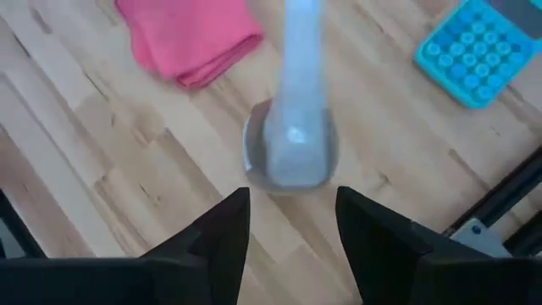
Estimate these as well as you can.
<question>Compute the x-y correction (gripper frame, no approach) needed to point the gripper at the microfiber cloth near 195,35. (Unit: cm)</question>
<answer>Left by 10.7 centimeters; up by 7.4 centimeters.</answer>
<question>Compute the x-y correction (gripper frame, no approach) needed to point the gripper at the blue calculator near 477,51. (Unit: cm)</question>
<answer>Right by 24.0 centimeters; up by 5.5 centimeters.</answer>
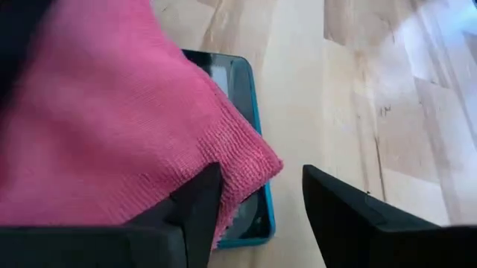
<question>Compute the x-y correction (gripper frame, no approach) needed to point the gripper at the pink cloth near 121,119. (Unit: cm)</question>
<answer>Left by 6.4 centimeters; up by 2.5 centimeters.</answer>
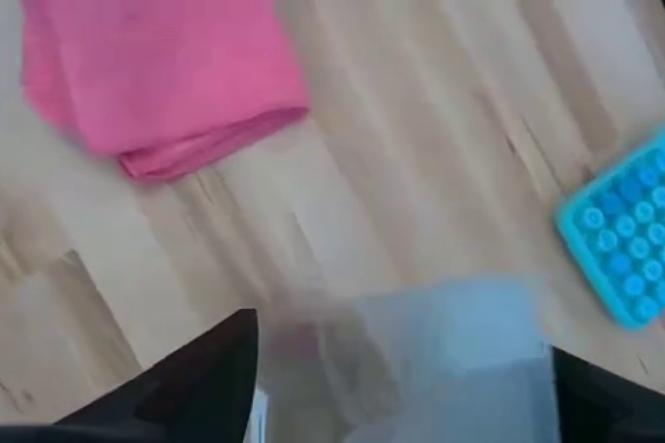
<question>Compute the x-y correction (gripper frame, no approach) needed to point the gripper at the microfiber cloth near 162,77. (Unit: cm)</question>
<answer>Left by 10.5 centimeters; up by 5.9 centimeters.</answer>
